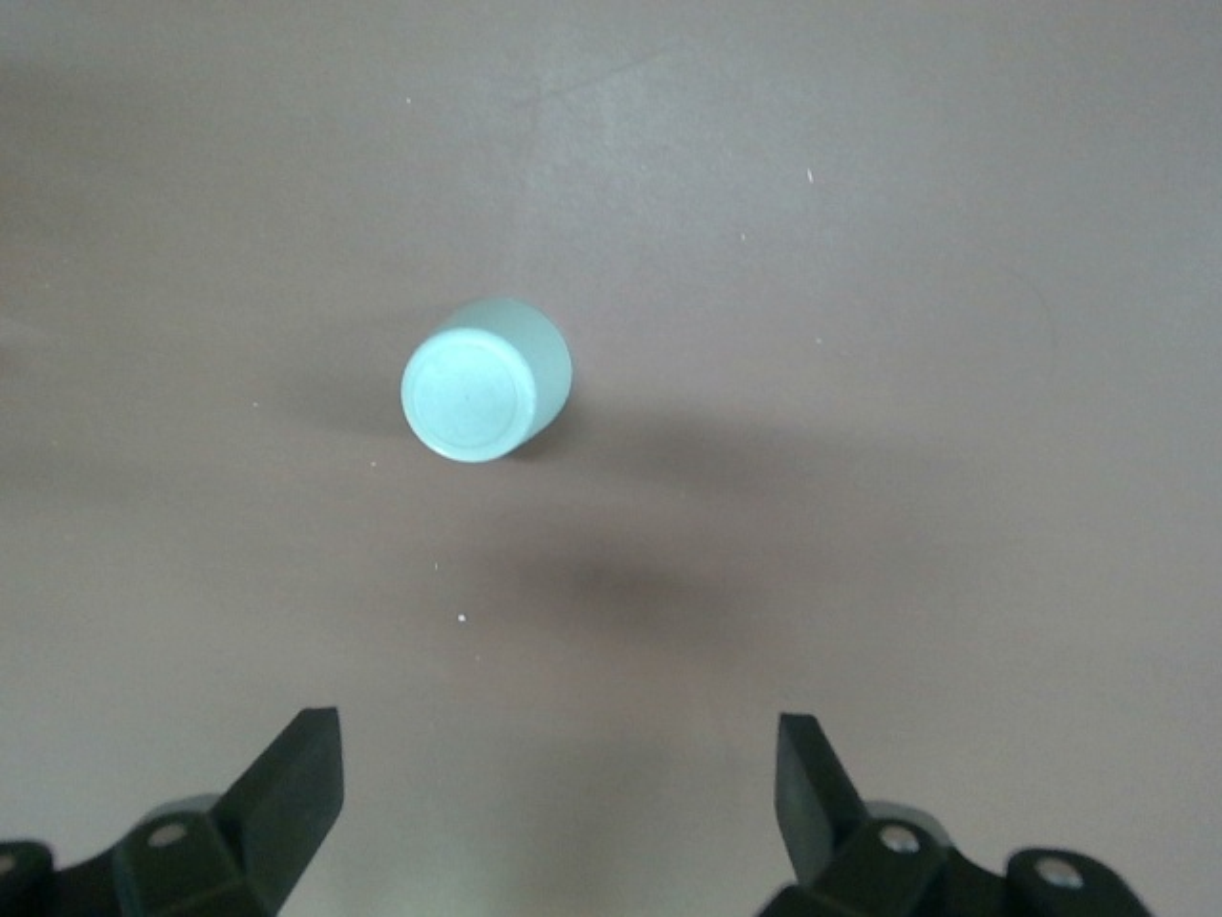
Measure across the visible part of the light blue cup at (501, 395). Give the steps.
True size ≈ 6.0 cm
Opposite edges: (435, 330), (538, 432)
Size in the image = √((538 − 435)² + (432 − 330)²) = 145 px
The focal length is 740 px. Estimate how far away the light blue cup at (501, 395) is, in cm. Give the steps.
Distance = focal length × true size / size in the image = 740 × 6.0 / 145 = 30.6 cm
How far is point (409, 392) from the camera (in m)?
0.304
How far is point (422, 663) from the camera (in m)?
0.432
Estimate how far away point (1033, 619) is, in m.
0.409
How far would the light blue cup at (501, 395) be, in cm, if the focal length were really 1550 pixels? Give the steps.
Distance = focal length × true size / size in the image = 1550 × 6.0 / 145 = 64.1 cm
